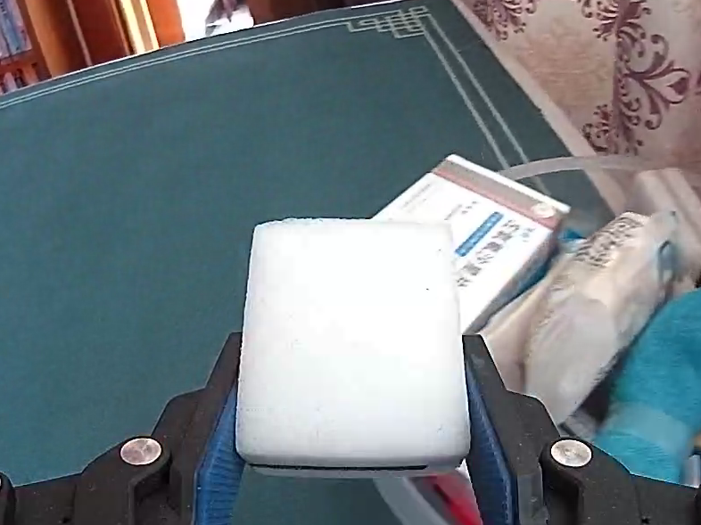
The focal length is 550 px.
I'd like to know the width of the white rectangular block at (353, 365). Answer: 0.042 meters
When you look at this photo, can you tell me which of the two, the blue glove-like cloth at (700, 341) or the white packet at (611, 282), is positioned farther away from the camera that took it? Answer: the white packet
